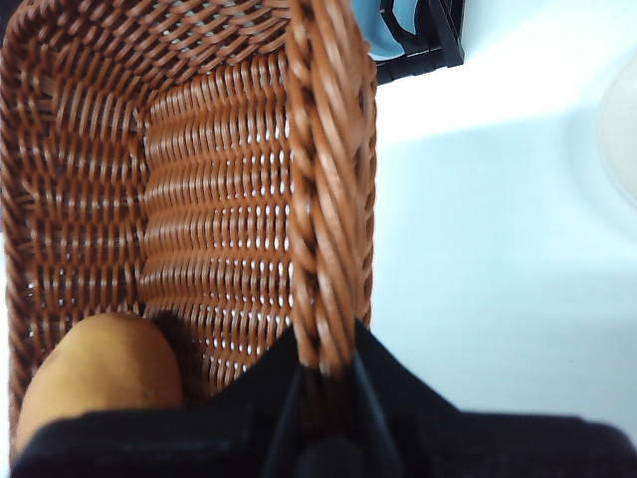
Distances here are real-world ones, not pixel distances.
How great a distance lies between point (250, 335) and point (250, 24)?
131mm

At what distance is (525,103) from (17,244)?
0.384 m

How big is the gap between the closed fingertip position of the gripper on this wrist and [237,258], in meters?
0.078

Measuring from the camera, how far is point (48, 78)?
218 mm

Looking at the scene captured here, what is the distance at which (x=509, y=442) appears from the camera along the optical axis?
0.181 ft

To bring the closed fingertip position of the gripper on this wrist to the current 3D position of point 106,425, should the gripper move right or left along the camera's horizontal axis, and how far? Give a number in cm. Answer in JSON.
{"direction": "left", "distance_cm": 2.7}

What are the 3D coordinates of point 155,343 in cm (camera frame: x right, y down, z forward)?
(-7.8, 4.8, 20.5)

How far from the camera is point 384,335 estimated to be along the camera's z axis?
0.361 metres

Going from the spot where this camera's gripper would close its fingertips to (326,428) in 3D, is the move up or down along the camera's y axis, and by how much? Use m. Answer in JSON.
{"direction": "down", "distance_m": 0.018}

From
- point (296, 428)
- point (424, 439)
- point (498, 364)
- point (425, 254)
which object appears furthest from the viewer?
point (425, 254)

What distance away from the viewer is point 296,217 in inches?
4.19

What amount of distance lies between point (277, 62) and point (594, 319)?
25.3cm

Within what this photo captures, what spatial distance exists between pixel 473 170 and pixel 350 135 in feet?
1.010

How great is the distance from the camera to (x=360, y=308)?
0.395 ft

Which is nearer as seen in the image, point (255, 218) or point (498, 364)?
point (255, 218)

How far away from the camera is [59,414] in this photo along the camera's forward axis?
0.165m

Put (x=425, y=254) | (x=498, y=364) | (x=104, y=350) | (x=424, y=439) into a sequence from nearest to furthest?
(x=424, y=439) < (x=104, y=350) < (x=498, y=364) < (x=425, y=254)

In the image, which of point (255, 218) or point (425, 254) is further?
point (425, 254)

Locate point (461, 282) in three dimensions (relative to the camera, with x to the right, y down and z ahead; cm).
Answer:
(10.5, 3.5, 34.9)

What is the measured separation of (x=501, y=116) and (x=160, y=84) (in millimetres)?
292

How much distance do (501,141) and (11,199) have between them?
1.154 ft

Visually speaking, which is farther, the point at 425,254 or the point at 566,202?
the point at 425,254

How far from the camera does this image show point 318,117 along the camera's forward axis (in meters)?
0.105

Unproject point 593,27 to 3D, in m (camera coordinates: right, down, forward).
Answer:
(0.232, -0.183, 0.390)

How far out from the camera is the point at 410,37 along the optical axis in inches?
17.85

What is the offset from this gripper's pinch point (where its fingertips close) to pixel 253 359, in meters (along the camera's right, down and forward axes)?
(-0.031, 0.026, 0.056)

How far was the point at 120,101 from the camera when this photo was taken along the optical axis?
0.779 ft
